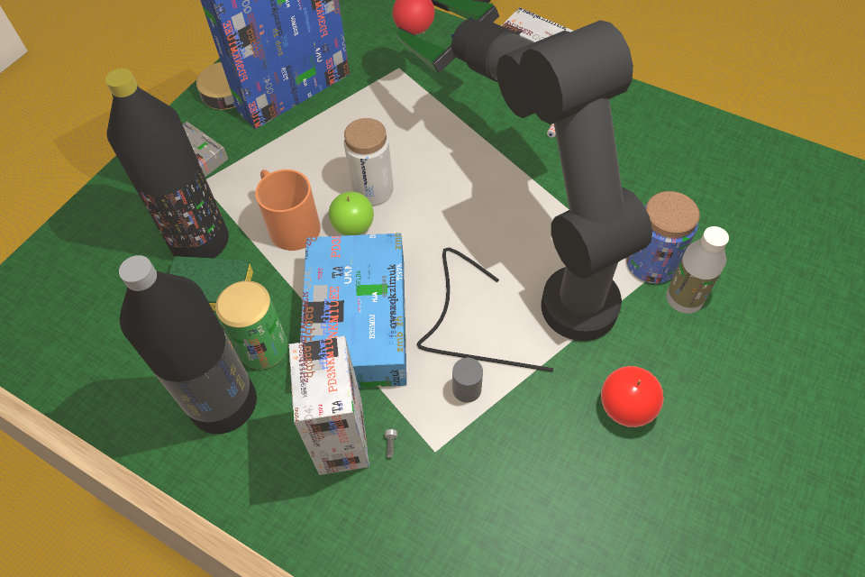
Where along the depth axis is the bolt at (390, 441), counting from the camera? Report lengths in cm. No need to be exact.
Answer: 91 cm
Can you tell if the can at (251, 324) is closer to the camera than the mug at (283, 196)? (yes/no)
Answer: Yes
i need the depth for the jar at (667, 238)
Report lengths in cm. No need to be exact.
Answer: 94 cm
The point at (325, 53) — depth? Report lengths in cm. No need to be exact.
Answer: 120 cm
